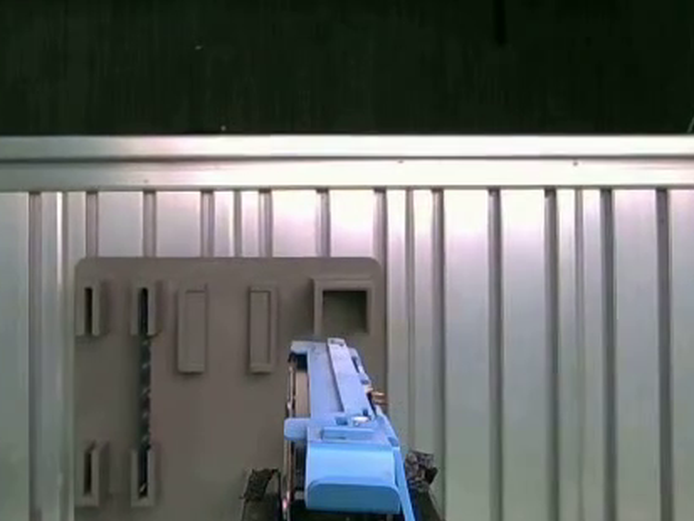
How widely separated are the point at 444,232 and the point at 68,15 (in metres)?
1.043

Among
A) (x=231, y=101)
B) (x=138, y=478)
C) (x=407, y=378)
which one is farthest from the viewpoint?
(x=231, y=101)

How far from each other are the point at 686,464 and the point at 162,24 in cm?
110.4

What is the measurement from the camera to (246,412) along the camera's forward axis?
17.60 inches

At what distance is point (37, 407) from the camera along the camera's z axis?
1.455ft

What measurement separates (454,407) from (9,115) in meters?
1.088

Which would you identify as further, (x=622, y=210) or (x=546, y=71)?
(x=546, y=71)

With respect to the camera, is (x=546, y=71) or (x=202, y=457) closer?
(x=202, y=457)

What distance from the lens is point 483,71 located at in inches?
50.12

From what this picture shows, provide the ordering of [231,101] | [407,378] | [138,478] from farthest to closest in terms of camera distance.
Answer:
[231,101], [407,378], [138,478]

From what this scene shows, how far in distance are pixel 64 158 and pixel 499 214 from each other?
0.989 feet

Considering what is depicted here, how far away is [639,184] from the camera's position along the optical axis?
1.557ft

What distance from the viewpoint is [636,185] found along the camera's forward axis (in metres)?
0.476

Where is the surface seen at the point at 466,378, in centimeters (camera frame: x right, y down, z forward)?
(8.1, 8.1, 47.1)

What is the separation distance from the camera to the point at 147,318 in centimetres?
42.3

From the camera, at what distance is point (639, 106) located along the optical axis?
1308mm

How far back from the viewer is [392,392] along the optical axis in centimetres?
45.7

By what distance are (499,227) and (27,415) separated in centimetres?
34.8

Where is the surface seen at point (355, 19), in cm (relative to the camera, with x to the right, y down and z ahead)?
(1.6, -45.9, 124.4)

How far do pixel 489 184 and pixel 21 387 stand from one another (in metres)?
0.350

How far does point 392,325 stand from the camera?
0.465m

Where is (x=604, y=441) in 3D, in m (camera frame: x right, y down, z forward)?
(0.177, 0.125, 0.481)
